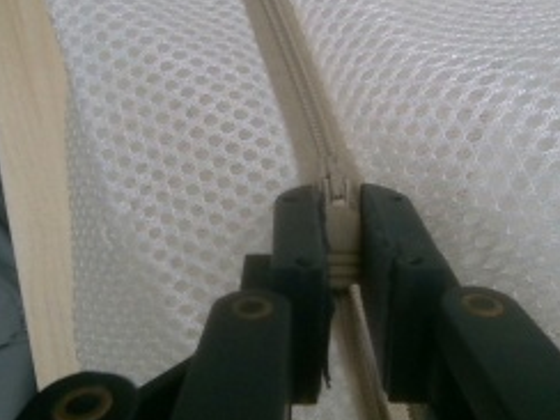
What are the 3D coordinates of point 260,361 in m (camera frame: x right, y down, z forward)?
(-0.002, 0.017, 0.058)

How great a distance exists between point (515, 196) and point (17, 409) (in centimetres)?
20.9

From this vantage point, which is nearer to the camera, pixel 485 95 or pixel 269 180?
pixel 269 180

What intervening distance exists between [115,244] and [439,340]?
0.064 m

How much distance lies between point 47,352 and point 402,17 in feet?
0.465

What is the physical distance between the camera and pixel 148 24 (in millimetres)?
112

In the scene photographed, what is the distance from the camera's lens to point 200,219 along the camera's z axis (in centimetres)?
9.7

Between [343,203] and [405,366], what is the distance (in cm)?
3.2

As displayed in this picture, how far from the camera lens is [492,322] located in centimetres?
6.3

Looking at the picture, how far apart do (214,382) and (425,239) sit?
0.130 feet

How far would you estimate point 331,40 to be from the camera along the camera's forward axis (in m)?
0.117

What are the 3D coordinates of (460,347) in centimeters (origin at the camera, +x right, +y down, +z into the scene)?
(2.2, 1.7, 6.1)

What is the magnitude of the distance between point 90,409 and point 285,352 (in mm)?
23

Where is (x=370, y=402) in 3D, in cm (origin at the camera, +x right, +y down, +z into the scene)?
(1.7, 3.5, 9.1)

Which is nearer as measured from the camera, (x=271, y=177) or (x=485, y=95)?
(x=271, y=177)

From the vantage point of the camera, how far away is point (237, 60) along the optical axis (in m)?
0.111

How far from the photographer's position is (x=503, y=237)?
0.318 ft

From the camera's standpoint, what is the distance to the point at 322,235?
0.081 metres

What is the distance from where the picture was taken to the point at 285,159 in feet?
0.324

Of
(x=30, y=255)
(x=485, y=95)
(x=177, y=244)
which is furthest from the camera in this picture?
(x=30, y=255)

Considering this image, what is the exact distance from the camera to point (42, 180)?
16.6cm

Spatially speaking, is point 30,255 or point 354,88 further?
point 30,255

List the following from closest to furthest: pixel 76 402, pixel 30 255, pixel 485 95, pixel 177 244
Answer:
pixel 76 402 < pixel 177 244 < pixel 485 95 < pixel 30 255
